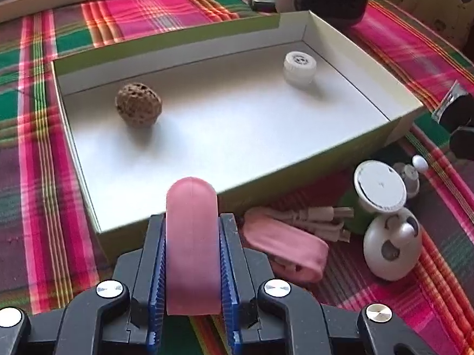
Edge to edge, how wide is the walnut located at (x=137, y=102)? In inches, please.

1.2 inches

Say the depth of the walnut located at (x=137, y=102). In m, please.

0.204 meters

